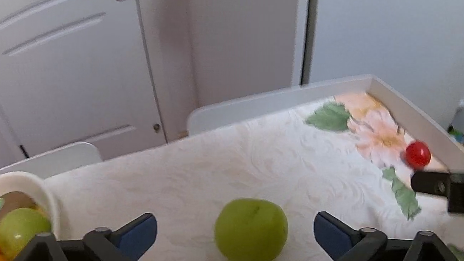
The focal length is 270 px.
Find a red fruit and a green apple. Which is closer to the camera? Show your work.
Red fruit: pixel (416, 155), depth ≈ 25.1 cm
Green apple: pixel (250, 229), depth ≈ 16.8 cm
Depths: 16.8 < 25.1
Answer: green apple
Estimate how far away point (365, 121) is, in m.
0.324
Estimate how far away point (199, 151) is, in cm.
28.6
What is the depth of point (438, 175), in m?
0.146
